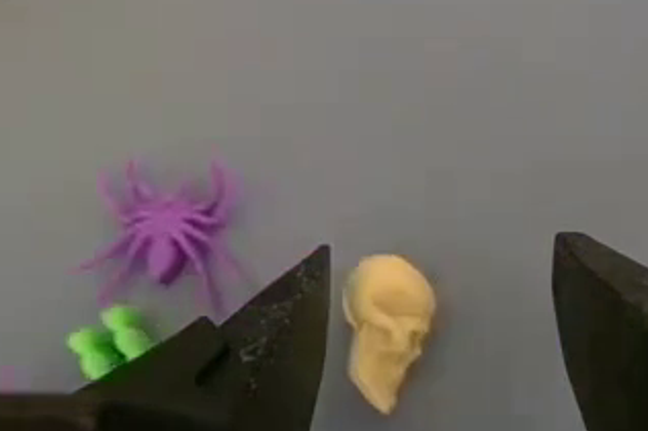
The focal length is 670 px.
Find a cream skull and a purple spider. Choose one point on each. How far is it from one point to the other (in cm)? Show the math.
Cream skull: pixel (388, 300), depth ≈ 11.0 cm
Purple spider: pixel (175, 224), depth ≈ 12.4 cm
Difference across the image ≈ 4.1 cm
Depth difference = 12.4 − 11.0 = 1.4 cm
Distance = √(difference across the image² + depth difference²) = √(4.1² + 1.4²) = 4.3 cm
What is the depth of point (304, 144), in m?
0.13
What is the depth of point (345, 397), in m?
0.11
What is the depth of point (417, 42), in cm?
14.3
